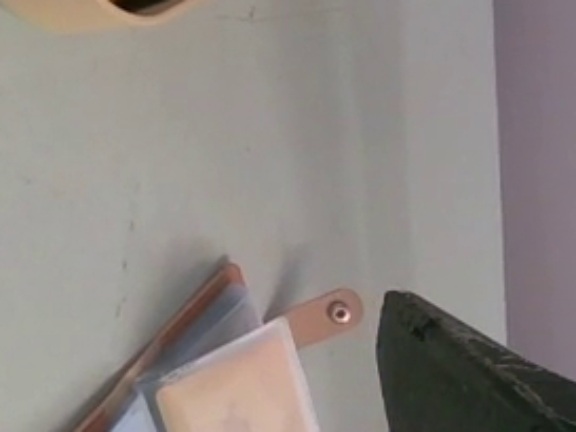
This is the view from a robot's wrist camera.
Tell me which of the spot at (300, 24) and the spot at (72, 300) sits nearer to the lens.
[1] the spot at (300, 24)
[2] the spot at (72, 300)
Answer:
2
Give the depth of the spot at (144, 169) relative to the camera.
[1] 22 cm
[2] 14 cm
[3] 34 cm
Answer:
3
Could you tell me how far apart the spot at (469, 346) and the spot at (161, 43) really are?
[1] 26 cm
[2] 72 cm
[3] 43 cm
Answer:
1
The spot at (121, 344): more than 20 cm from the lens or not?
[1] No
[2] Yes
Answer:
2
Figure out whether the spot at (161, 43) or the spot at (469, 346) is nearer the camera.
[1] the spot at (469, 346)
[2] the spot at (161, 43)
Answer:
1
